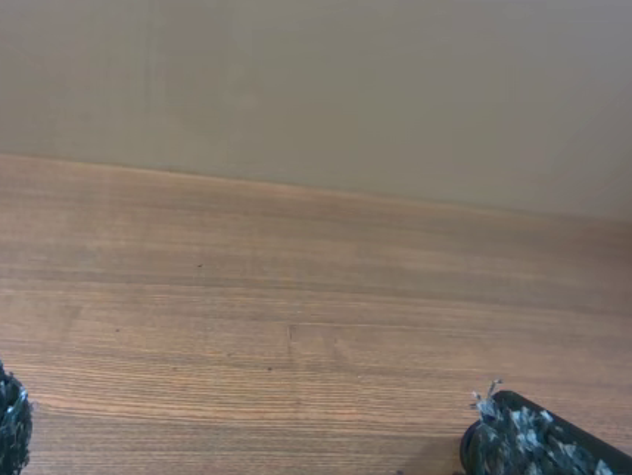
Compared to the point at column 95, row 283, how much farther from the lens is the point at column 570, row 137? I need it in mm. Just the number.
288
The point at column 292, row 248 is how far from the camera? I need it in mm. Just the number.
492
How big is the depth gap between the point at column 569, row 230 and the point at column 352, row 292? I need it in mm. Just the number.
235
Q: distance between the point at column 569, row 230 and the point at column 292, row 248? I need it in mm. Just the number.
410
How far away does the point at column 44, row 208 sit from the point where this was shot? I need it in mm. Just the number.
458
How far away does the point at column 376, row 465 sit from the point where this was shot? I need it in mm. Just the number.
291
